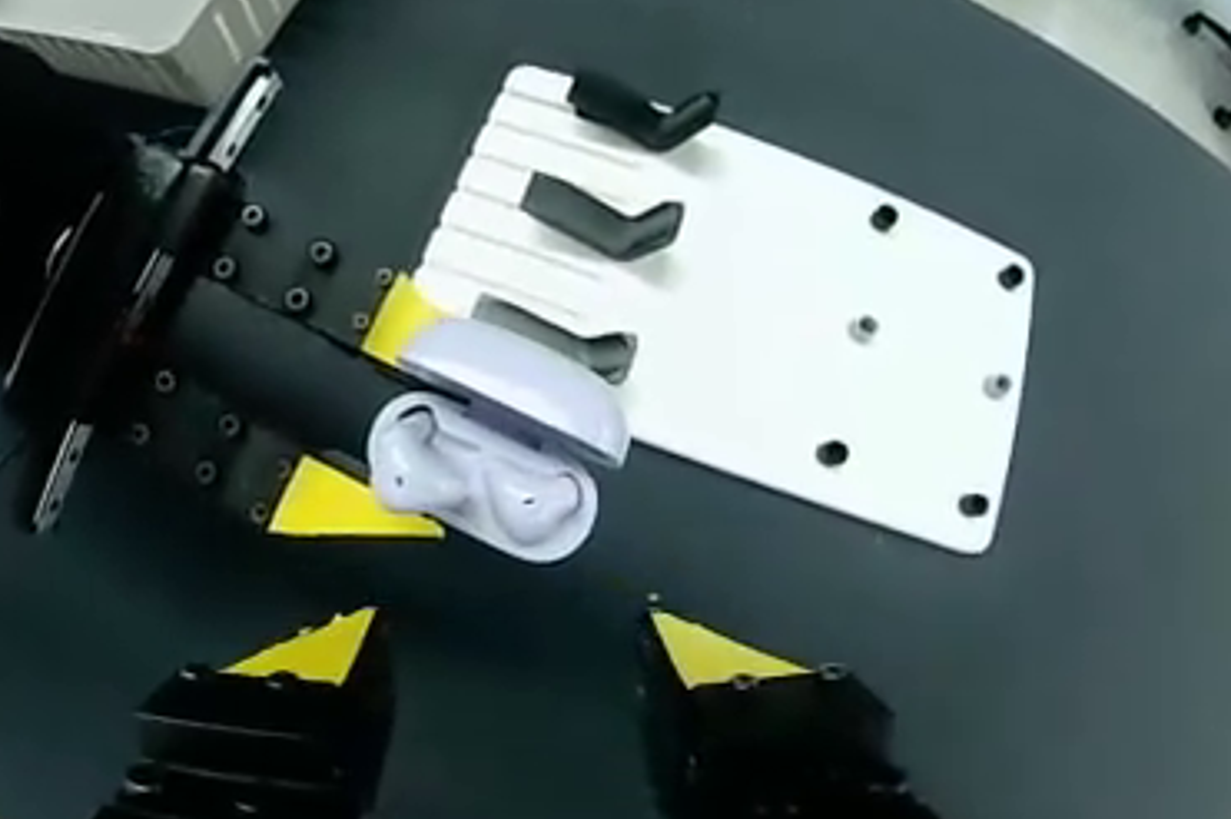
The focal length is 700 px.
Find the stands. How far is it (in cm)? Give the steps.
Pixel: (602, 220)
Edges: (519, 203), (674, 237)
Size in pixels = √((674 − 519)² + (237 − 203)²) = 159 px
Actual size ≈ 6.7 cm
Depth = focal length × actual size / size in pixels = 700 × 6.7 / 159 = 29.5 cm
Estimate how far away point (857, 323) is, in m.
0.289
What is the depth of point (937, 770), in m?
0.251
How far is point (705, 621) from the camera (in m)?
0.279
